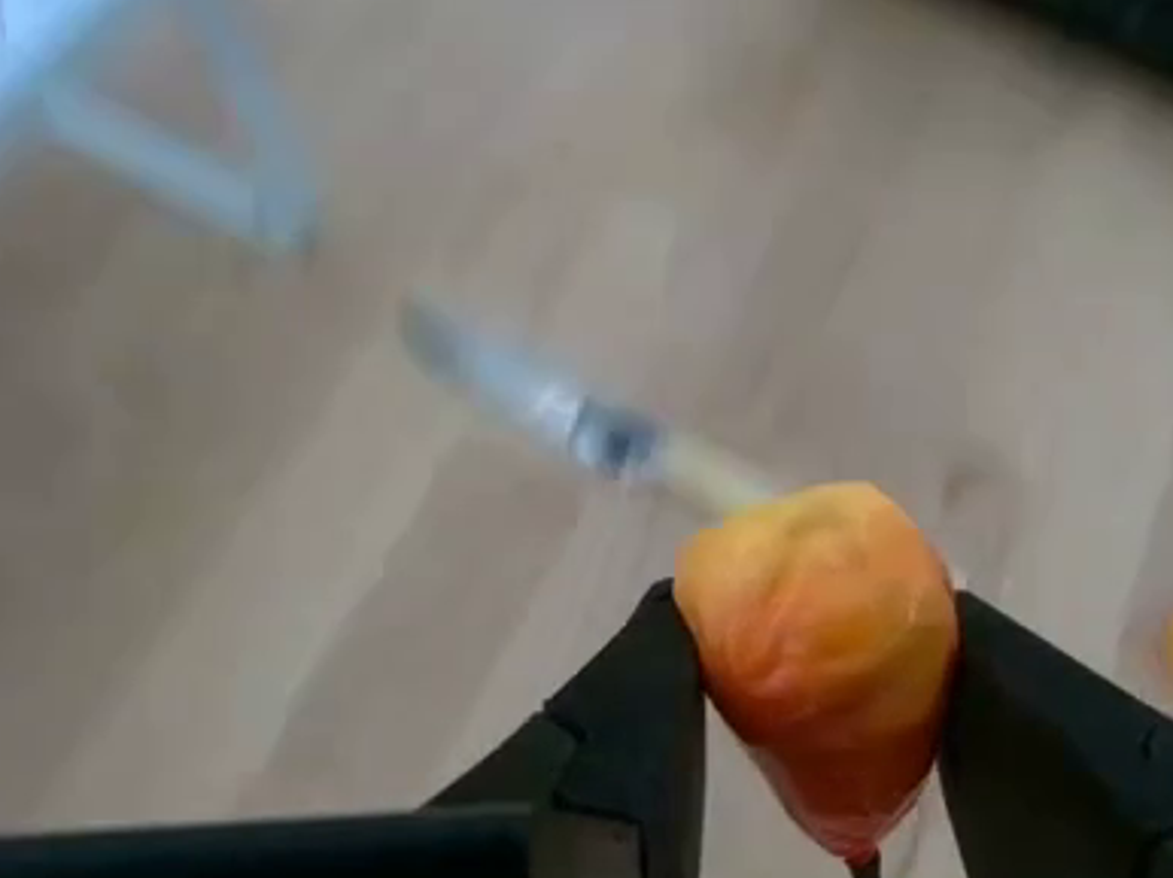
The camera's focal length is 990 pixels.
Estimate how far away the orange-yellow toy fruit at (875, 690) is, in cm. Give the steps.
True size ≈ 2.2 cm
Opposite edges: (761, 768), (955, 636)
Apparent size = √((955 − 761)² + (768 − 636)²) = 235 px
Distance = focal length × true size / apparent size = 990 × 2.2 / 235 = 9.3 cm
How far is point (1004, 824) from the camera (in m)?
0.082
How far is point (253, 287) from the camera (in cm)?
34.4
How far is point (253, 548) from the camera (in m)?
0.311
